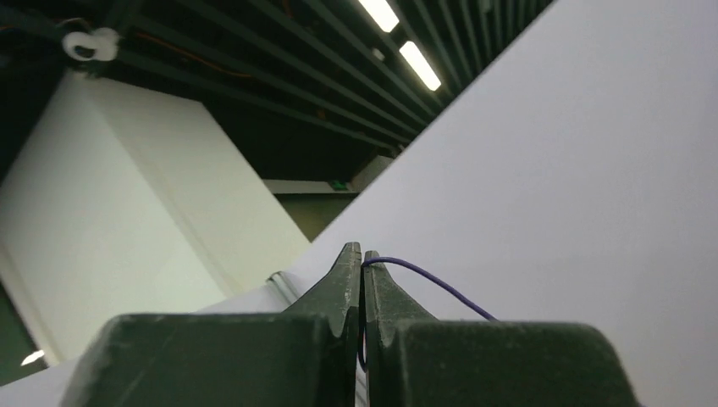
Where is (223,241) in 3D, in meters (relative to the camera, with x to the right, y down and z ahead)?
(-0.448, 0.107, 1.154)

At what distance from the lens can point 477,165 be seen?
65.8 cm

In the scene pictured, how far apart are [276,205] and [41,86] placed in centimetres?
87.4

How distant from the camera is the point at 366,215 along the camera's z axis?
73.9 centimetres

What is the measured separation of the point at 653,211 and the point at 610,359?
0.684 meters

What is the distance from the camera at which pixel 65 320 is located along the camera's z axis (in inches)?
48.99

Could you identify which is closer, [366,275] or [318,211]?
[366,275]

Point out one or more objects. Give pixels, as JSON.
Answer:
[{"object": "purple wire", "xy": [461, 298]}]

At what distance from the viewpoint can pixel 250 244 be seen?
1.242m

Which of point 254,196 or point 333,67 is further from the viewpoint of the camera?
point 333,67

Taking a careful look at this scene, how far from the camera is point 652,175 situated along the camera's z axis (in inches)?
22.17

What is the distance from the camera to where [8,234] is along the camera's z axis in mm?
1350

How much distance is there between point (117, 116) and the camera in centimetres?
119.4

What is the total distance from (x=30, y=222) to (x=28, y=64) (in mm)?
552

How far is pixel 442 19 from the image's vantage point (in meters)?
2.789

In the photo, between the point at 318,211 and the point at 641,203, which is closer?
the point at 641,203

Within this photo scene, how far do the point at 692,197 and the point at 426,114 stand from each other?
10.996ft

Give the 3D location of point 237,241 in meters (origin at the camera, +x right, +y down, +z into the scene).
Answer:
(-0.422, 0.112, 1.204)
